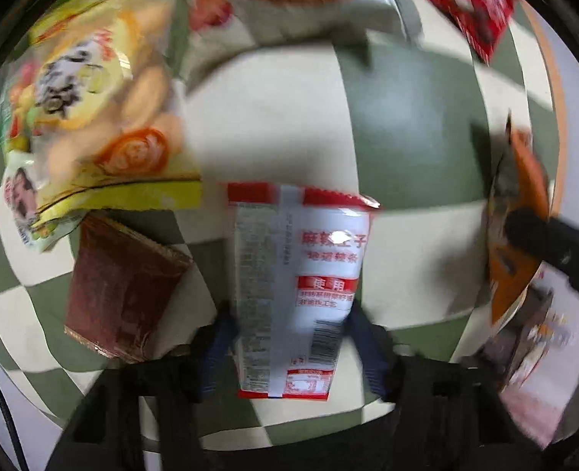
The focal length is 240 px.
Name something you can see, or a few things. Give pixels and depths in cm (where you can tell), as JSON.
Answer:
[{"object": "red chocolate bag", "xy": [476, 17]}, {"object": "brown packet", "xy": [121, 289], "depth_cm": 9.2}, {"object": "yellow biscuit bag", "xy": [97, 124]}, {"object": "orange packet", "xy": [510, 275]}]

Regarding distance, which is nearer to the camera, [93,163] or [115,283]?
[93,163]

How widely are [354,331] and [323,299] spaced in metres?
0.021

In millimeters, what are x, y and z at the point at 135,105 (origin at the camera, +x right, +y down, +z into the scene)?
(-57, -49, 63)

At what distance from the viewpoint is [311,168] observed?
0.093 m

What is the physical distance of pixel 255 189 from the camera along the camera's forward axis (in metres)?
0.087

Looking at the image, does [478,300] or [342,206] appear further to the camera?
[478,300]

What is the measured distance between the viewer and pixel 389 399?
0.199 ft

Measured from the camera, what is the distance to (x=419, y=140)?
0.093m

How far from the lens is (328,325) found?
0.105 m

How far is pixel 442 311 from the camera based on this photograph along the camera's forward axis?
0.119 meters

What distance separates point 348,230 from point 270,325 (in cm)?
5.7

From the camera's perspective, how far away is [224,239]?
0.102m

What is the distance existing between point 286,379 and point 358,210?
0.333 feet

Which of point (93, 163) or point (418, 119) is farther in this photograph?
point (418, 119)

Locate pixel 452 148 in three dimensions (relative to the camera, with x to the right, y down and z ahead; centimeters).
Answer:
(8.5, -4.6, 9.4)

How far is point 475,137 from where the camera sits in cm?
9.3
